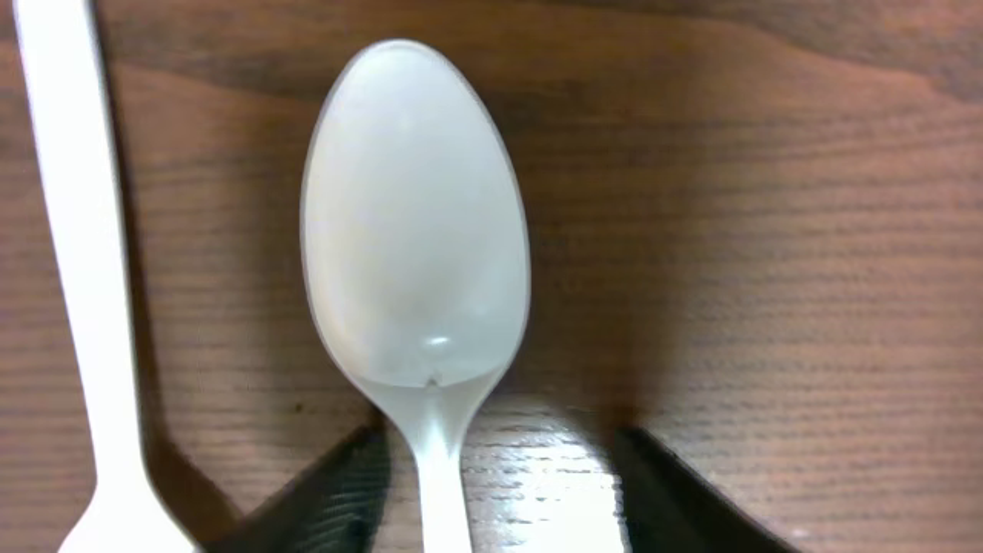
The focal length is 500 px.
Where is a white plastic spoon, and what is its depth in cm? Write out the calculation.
Location: (415, 240)
Endpoints: (312, 309), (529, 285)
Size in pixels = sqrt((529 - 312)^2 + (309 - 285)^2) = 218 px
Physical size ≈ 3.8 cm
Distance from the camera = focal length * physical size / size in pixels = 500 * 3.8 / 218 = 8.7 cm
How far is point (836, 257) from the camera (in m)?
0.086
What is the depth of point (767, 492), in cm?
9.9
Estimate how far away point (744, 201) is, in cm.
8.4
